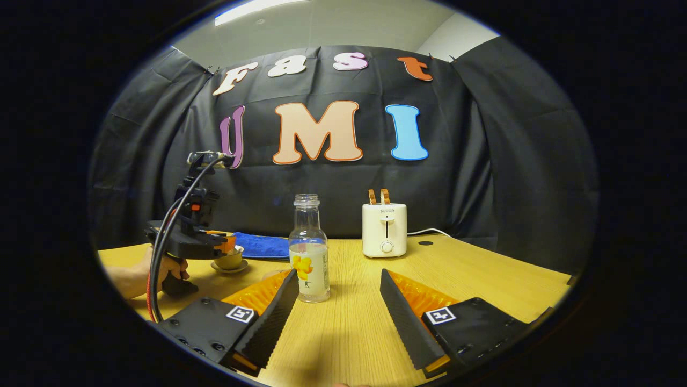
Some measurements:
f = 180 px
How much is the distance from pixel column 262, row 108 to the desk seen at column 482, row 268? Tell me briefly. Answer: The distance is about 108.3 cm.
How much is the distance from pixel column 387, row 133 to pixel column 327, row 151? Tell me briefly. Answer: The distance is about 27.0 cm.
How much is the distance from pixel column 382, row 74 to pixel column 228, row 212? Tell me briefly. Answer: The distance is about 112.3 cm.
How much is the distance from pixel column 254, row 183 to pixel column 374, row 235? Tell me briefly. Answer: The distance is about 57.0 cm.
